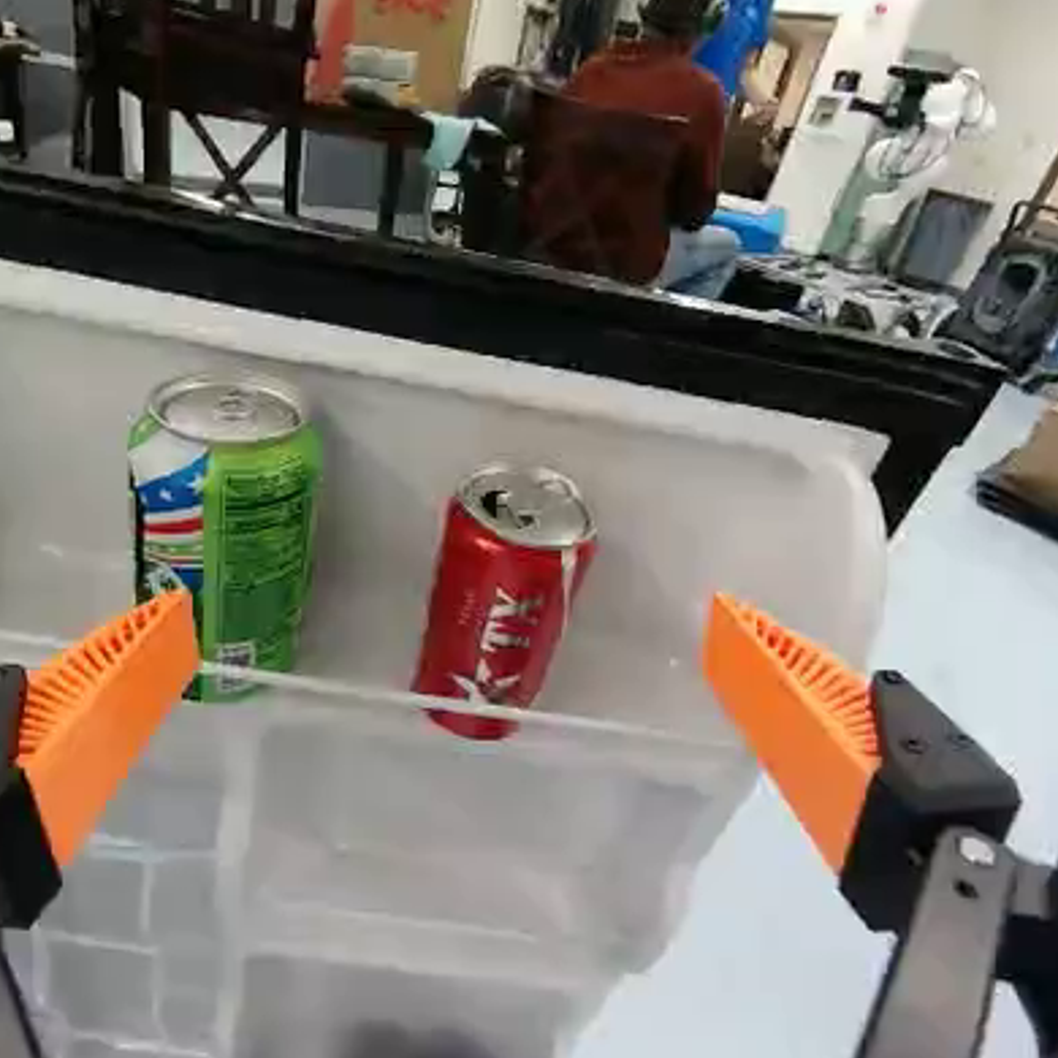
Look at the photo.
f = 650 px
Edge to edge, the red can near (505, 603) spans 5 centimeters.
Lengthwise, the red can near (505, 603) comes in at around 9 centimeters.
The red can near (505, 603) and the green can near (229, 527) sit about 10 centimeters from each other.
